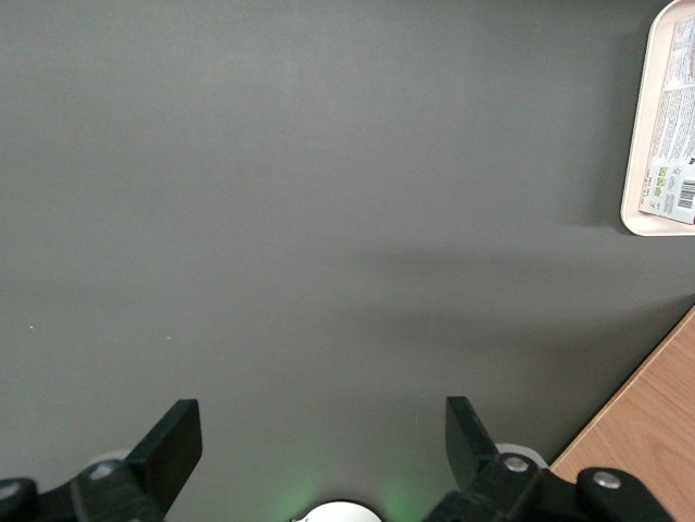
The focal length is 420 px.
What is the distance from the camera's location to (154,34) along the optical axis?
50.2 cm

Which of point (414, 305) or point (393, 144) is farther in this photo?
point (414, 305)

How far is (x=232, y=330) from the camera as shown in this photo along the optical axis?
2.006ft

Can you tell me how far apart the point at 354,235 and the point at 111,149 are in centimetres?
33.6

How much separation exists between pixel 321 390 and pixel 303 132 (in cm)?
37.0

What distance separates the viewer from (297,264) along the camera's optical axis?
57.6 centimetres

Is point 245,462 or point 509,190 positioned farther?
point 245,462

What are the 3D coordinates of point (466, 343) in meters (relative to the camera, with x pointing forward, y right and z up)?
(0.594, 0.164, -0.108)

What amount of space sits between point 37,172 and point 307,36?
40.1 cm

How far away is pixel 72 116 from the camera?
0.536m

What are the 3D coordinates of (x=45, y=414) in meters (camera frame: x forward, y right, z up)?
(0.676, -0.493, -0.239)

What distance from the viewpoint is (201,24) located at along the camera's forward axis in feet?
1.628

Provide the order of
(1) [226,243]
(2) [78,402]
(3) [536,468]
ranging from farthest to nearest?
(2) [78,402]
(1) [226,243]
(3) [536,468]

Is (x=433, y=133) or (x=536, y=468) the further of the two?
(x=433, y=133)

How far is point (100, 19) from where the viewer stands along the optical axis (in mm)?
501

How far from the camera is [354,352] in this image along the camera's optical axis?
61.0cm

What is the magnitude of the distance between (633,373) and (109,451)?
0.818 metres

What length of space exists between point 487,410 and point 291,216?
0.402 meters

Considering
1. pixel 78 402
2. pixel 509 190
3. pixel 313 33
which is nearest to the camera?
pixel 313 33

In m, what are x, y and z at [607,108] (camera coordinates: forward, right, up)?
(0.496, 0.305, 0.188)

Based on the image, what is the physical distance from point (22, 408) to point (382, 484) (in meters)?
0.594

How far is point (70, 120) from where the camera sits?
537 millimetres

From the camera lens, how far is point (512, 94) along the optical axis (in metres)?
0.498
